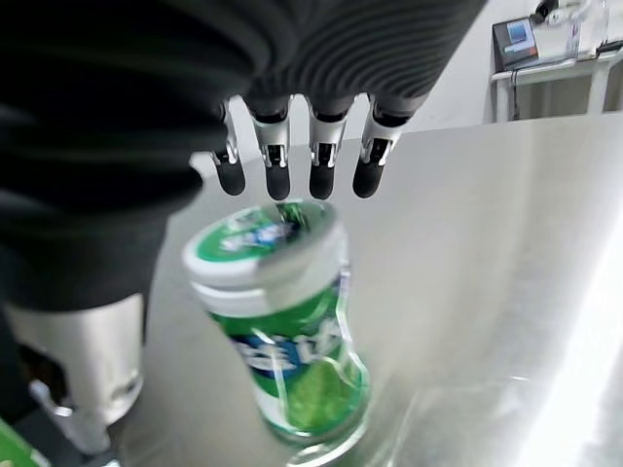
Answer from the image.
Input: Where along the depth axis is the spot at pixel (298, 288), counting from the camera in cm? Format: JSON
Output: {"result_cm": 10.0}
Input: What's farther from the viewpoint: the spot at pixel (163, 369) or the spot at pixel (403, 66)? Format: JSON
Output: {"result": "spot at pixel (163, 369)"}
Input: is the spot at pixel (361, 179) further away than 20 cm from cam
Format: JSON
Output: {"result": false}
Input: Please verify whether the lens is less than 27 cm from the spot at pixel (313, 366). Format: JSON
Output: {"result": true}
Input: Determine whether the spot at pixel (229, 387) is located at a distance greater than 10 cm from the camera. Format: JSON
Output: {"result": true}
